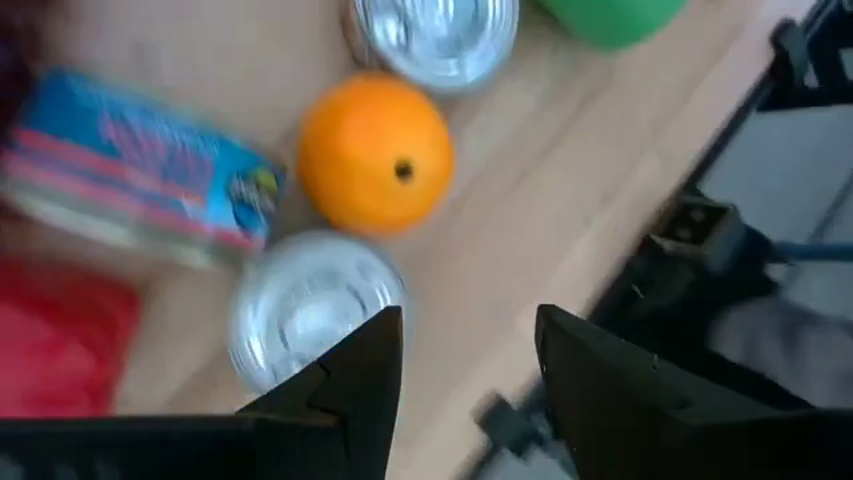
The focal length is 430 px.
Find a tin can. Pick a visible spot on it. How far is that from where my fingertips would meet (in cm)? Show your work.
Where the fingertips would meet: at (470, 320), depth ≈ 11.0 cm
Tin can: at (440, 40), depth ≈ 21.1 cm
Forward = object depth - fingertip depth = 21.1 - 11.0 = 10.1 cm
Right of the fingertips ≈ -0.5 cm
Down from the fingertips ≈ -11.9 cm
Distance = √(forward² + right² + down²) = √(10.1² + (-0.5)² + (-11.9)²) = 15.6 cm
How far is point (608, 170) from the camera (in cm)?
31.6
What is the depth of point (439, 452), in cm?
28.5
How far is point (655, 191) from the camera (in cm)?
34.0
